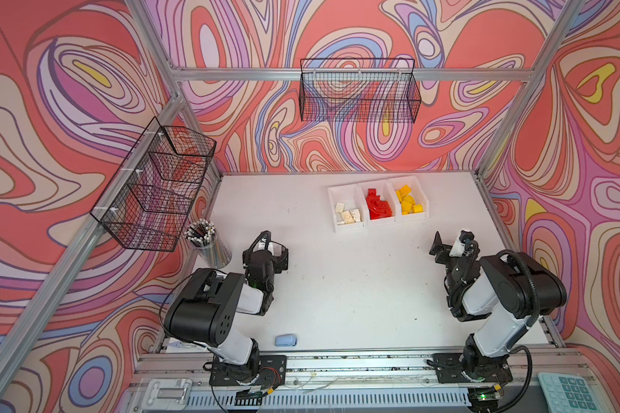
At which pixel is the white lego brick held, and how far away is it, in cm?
(348, 217), 106.4 cm
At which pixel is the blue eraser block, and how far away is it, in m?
(280, 340), 0.783 m
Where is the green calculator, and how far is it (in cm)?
(562, 392), 69.9 cm
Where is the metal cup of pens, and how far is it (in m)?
(201, 234), 0.854 m
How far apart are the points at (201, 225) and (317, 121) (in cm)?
57.7
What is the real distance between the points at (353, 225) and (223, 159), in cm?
66.5
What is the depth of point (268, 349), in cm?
79.6
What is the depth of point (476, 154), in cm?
123.6
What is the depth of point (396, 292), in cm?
89.4
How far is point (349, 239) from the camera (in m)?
1.018
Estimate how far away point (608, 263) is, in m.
0.684
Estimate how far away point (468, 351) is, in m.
0.673
